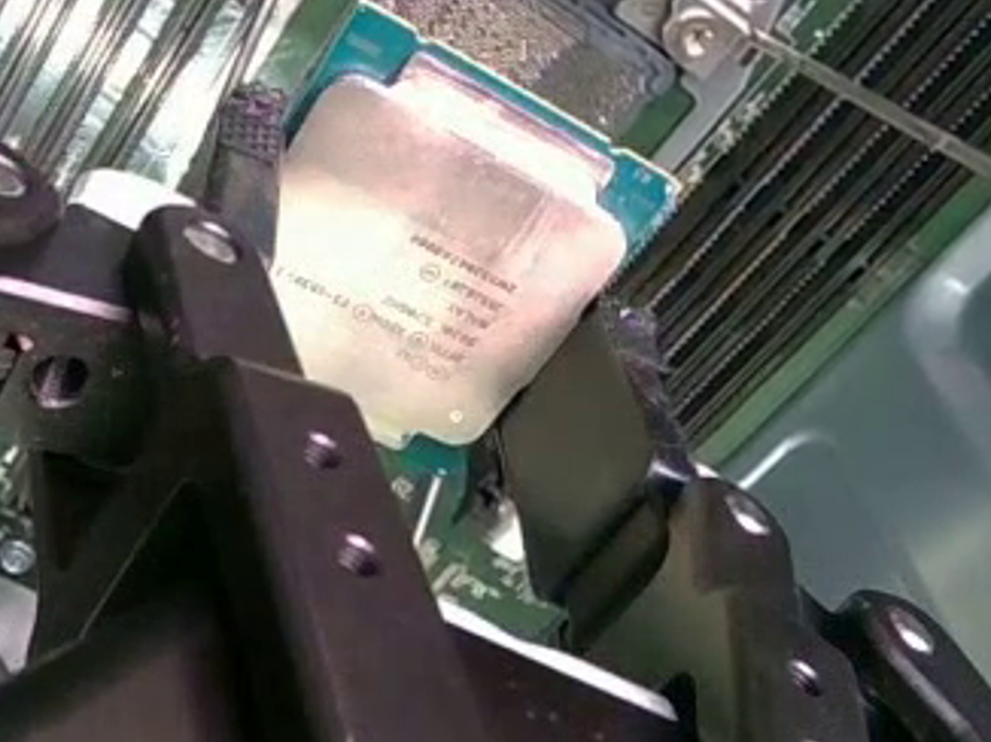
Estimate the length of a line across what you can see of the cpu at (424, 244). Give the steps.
Real span ≈ 4.2 cm
Opposite edges: (281, 154), (567, 333)
Apparent span = √((567 − 281)² + (333 − 154)²) = 337 px
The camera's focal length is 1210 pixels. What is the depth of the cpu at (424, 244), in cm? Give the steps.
Distance from the camera = focal length × real span / apparent span = 1210 × 4.2 / 337 = 15.1 cm
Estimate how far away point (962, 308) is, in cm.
21.8
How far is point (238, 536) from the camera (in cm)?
7.8
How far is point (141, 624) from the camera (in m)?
0.075
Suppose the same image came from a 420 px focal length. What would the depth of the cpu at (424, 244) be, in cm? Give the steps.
Distance from the camera = focal length × real span / apparent span = 420 × 4.2 / 337 = 5.2 cm
